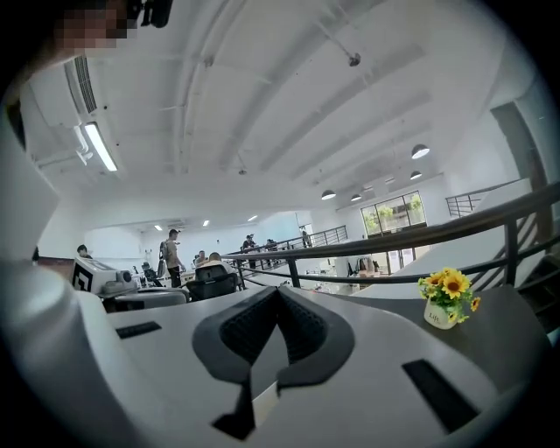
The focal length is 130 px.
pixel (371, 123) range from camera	3.0 m
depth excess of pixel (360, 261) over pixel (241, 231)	1.2 m
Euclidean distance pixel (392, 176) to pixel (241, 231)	7.9 m
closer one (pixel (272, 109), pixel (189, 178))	pixel (272, 109)
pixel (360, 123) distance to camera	3.0 m
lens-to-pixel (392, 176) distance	4.9 m
